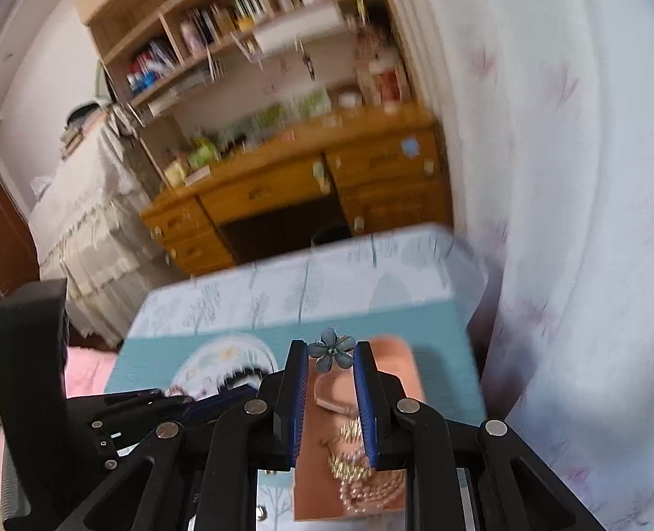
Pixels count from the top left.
Query: Is the point at x=270, y=277 at a shallower depth than the point at x=133, y=192? Yes or no?
Result: yes
Query: Please compute the straight-line distance between the point at x=133, y=192 and the point at x=220, y=234. In inches, please.
Result: 22.2 inches
Query: Depth comparison between the point at x=394, y=112 and the point at x=218, y=60: which is farther?
Result: the point at x=218, y=60
Query: Is the point at x=273, y=480 more in the foreground than the point at x=220, y=234? Yes or no?
Result: yes
Query: Compute the norm of the vector from the point at x=218, y=60 to the point at x=394, y=112. In inches, please.
Result: 32.9 inches
Query: Compute the depth of the point at x=482, y=60 in camera coordinates. In inches, please.
Result: 13.1 inches
